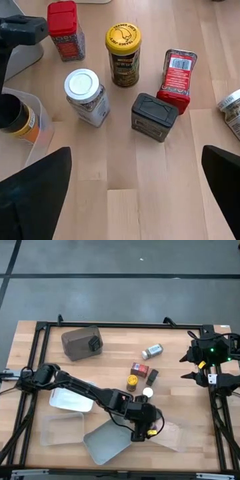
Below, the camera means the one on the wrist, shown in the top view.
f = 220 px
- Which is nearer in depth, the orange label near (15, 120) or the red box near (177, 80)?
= orange label
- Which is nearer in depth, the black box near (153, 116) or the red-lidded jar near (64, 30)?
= black box
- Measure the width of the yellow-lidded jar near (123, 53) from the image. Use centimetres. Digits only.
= 4.4
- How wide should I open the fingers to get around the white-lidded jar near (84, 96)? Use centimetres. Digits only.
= 5.1
